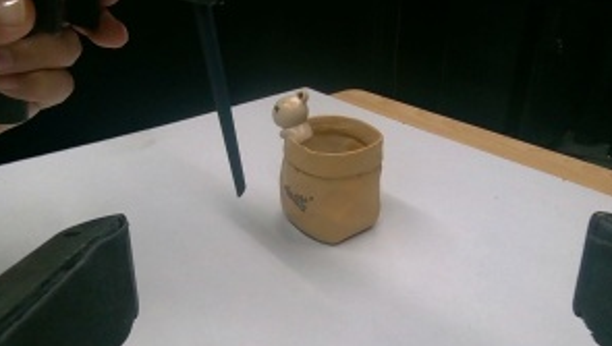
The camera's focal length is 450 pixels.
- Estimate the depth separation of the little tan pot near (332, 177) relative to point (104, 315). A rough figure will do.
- 24 cm
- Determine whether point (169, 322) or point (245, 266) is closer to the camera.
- Point (169, 322)
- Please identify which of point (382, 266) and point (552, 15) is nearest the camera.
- Point (382, 266)
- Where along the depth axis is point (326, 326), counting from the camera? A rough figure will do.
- 27 cm
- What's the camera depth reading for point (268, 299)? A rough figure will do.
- 29 cm
